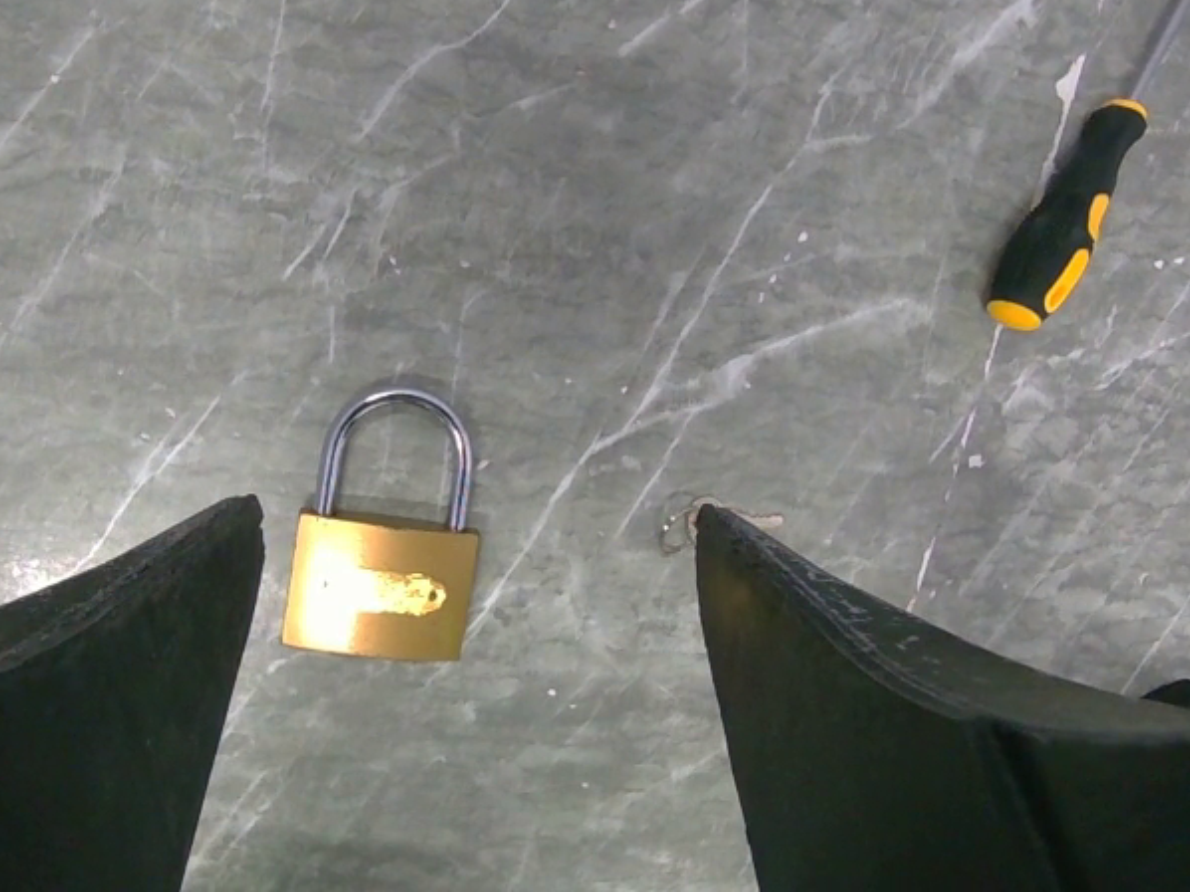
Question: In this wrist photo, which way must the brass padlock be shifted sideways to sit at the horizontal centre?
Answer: right

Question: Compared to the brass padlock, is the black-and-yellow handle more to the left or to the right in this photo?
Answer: right

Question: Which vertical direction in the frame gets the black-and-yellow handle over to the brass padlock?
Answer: down

